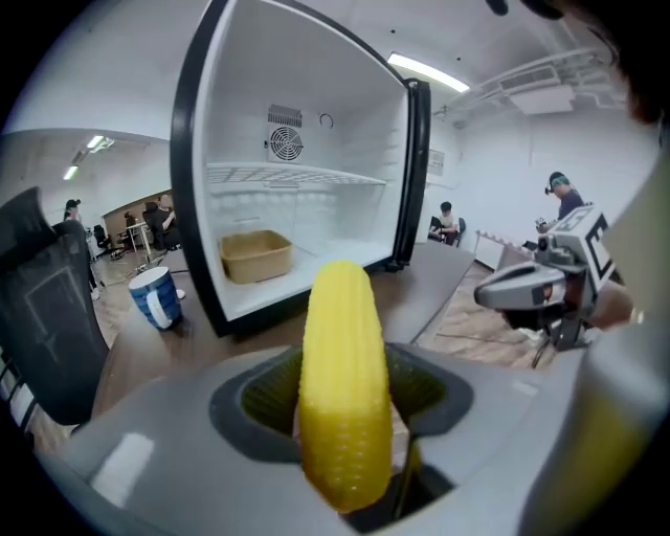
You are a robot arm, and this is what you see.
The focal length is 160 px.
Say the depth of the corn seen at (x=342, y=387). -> 7.9 centimeters
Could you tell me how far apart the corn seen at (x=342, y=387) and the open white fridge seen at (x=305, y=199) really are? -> 43.6 centimeters
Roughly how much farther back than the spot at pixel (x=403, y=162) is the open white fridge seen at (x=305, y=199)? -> 10.3 centimeters
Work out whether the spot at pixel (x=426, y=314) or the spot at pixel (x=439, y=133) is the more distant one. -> the spot at pixel (x=439, y=133)
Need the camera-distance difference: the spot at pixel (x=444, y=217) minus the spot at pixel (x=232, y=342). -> 259.0 centimeters
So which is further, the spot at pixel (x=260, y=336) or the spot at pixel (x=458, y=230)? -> the spot at pixel (x=458, y=230)
